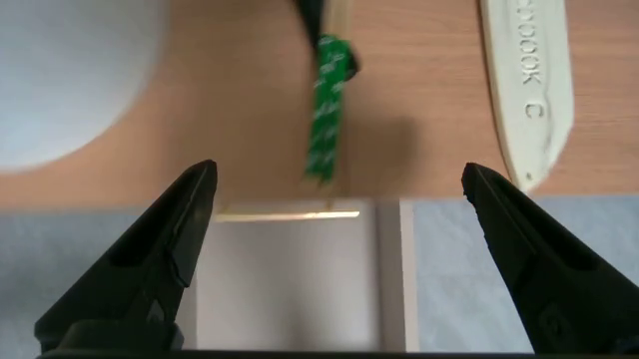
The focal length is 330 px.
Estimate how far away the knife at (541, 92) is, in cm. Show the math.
Physical span ≈ 5.3 cm
Opposite edges: (491, 98), (573, 89)
Apparent span = √((573 - 491)² + (98 - 89)²) = 82 px
Depth = focal length × physical span / apparent span = 330 × 5.3 / 82 = 21.3 cm
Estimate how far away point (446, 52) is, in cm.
19.7
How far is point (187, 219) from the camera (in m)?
0.100
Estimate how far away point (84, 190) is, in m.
0.177
